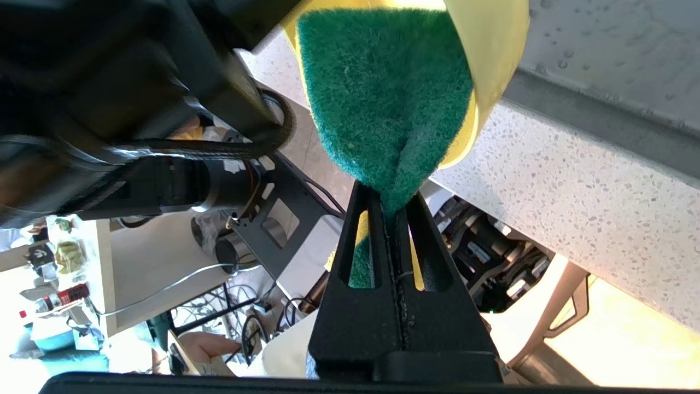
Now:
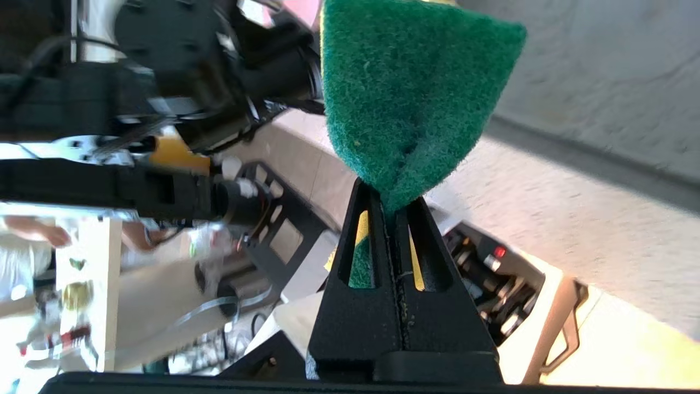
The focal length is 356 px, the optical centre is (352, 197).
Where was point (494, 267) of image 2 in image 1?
[504, 231]
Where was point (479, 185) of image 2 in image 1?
[521, 177]
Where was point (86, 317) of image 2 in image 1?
[82, 277]
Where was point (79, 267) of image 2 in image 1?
[67, 227]
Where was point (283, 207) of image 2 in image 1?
[275, 184]
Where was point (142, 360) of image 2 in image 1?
[145, 316]
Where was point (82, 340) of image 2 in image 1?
[81, 299]
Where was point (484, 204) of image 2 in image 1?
[524, 201]
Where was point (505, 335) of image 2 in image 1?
[511, 298]
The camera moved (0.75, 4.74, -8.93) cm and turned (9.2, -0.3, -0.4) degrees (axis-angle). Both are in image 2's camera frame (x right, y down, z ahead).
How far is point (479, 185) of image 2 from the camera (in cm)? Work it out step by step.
Same point in image 1: (521, 177)
Lens distortion: small
With the camera's turn undone = (521, 177) rotated by (-9.2, 0.3, 0.4) degrees = (524, 236)
Disparity in y = 236 - 185 = 51 px
Pixels from centre = 236 - 197 = 39 px
Depth = (focal length * move down - pixels from centre * move ahead) / disparity = (356 * 4.74 - 39 * (-8.93)) / 51 = (1687.44 - (-348.27)) / 51 = 2035.71 / 51 = 39.9 cm
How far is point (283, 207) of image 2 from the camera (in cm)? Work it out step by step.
Same point in image 1: (275, 184)
Lens distortion: small
With the camera's turn undone = (275, 184) rotated by (-9.2, 0.3, 0.4) degrees = (276, 241)
Disparity in y = 241 - 207 = 34 px
Pixels from centre = 241 - 197 = 44 px
Depth = (focal length * move down - pixels from centre * move ahead) / disparity = (356 * 4.74 - 44 * (-8.93)) / 34 = (1687.44 - (-392.92)) / 34 = 2080.36 / 34 = 61.2 cm
